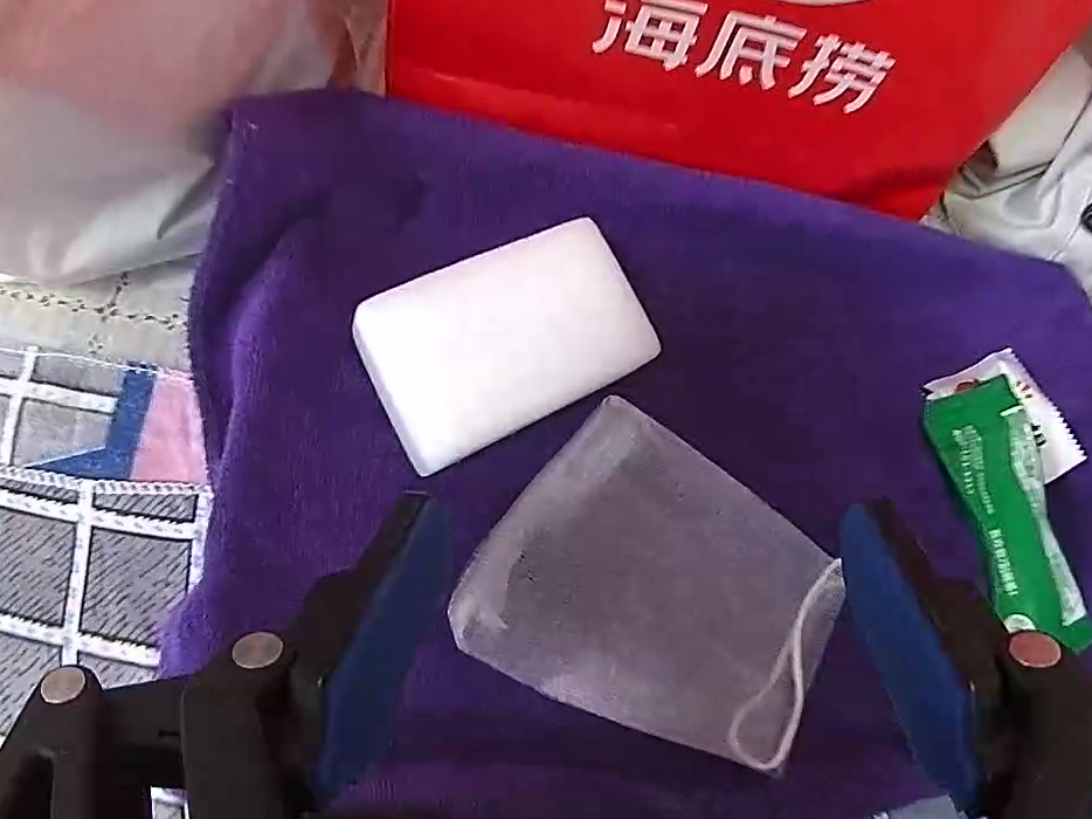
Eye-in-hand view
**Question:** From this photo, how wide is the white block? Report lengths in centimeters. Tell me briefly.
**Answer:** I'd put it at 4.9 centimetres.

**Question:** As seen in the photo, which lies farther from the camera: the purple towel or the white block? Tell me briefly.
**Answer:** The purple towel is more distant.

